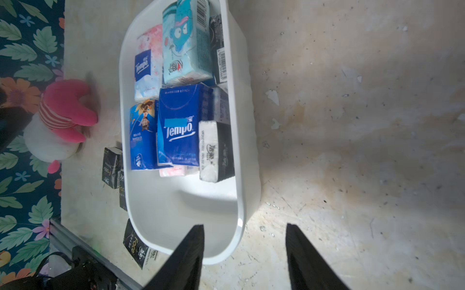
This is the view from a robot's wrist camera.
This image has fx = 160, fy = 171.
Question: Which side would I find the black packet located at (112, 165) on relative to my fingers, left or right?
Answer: left

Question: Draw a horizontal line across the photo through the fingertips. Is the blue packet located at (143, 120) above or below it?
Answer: above

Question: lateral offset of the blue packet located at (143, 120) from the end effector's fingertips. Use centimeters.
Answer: 10.6cm to the left

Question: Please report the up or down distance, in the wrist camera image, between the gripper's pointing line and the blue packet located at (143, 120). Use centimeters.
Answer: 2.8cm up

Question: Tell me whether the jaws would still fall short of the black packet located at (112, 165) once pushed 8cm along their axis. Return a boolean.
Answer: true

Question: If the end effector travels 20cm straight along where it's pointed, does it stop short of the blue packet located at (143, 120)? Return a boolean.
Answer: false

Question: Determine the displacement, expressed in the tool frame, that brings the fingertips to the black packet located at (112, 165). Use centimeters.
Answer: 22.9cm to the left, 7.8cm down, 18.0cm forward

